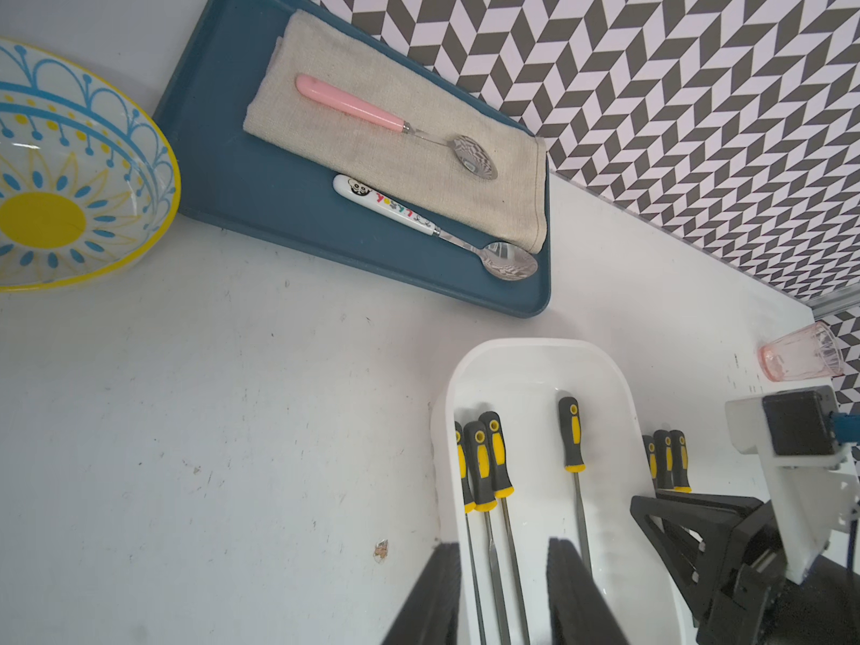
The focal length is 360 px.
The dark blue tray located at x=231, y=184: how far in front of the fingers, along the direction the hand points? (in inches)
Close to 9.0 in.

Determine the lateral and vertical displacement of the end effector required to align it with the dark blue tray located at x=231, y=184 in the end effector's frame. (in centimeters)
Go 18.5 cm to the left and 6.4 cm up.

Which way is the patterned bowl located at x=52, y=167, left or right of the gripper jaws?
I'd say left.

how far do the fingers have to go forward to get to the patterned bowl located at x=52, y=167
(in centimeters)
Close to 17.9 cm.

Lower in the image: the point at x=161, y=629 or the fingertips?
The point at x=161, y=629 is lower in the image.

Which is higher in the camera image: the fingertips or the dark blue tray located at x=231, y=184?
The dark blue tray located at x=231, y=184 is higher in the camera image.

